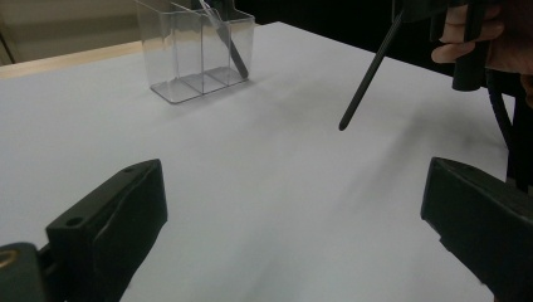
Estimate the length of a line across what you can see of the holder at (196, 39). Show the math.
Physical span ≈ 13.1 cm
Opposite edges: (143, 51), (250, 51)
Apparent span = 250 − 143 = 107 px
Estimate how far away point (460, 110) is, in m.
0.40
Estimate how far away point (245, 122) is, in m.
0.31
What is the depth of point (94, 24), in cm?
131.6
